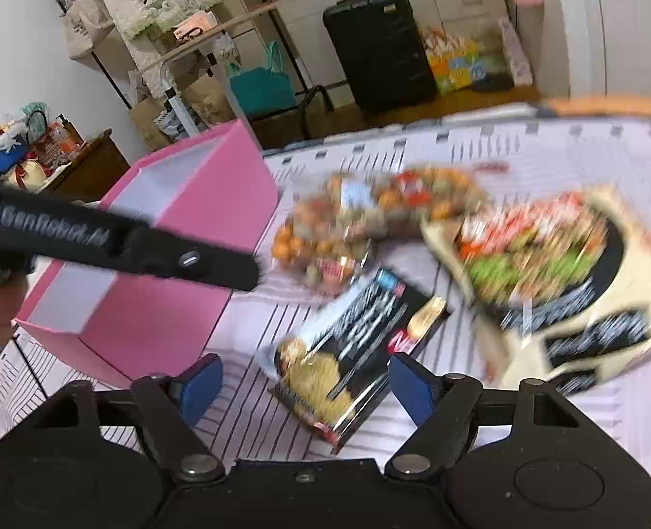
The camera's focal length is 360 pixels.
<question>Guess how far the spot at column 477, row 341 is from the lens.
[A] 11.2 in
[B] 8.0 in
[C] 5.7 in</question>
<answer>B</answer>
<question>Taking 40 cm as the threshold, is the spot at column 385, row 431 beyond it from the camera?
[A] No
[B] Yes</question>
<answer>A</answer>
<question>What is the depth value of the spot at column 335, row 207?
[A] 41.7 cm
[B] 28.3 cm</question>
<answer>B</answer>
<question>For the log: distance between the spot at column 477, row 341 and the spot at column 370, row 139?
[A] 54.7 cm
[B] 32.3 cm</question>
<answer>B</answer>
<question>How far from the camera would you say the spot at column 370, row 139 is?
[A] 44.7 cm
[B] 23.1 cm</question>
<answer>A</answer>
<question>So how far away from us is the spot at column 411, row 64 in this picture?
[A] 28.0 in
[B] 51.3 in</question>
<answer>B</answer>
